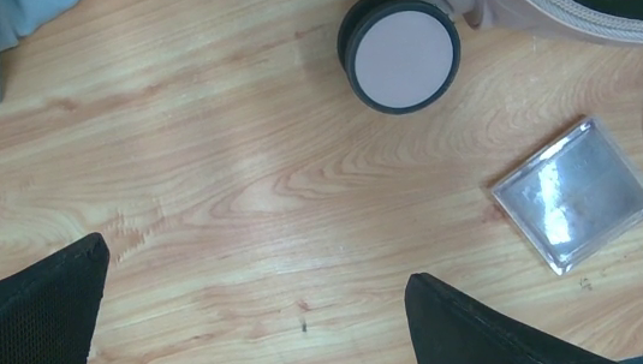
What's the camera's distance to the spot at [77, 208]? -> ~0.322 m
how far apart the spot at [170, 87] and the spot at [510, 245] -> ~0.228 m
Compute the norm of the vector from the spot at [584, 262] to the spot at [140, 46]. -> ~0.299 m
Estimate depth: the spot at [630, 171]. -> ~0.313 m
